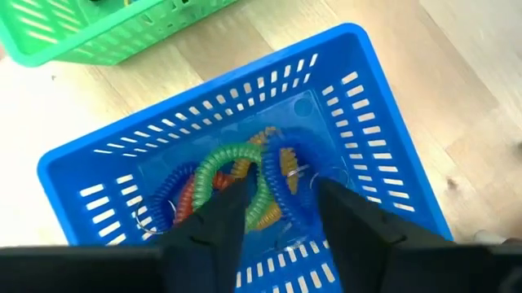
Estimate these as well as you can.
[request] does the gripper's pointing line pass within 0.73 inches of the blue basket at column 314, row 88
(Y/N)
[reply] N
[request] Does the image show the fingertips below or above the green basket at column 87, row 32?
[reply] below
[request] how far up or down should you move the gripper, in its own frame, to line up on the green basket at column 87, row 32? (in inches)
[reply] up by 2.4 inches
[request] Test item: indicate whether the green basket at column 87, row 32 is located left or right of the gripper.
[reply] left
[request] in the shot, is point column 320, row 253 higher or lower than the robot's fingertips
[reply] lower
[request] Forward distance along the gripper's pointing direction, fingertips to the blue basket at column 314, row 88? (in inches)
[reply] 3.0 inches
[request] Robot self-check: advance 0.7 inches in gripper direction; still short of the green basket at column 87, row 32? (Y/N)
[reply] Y
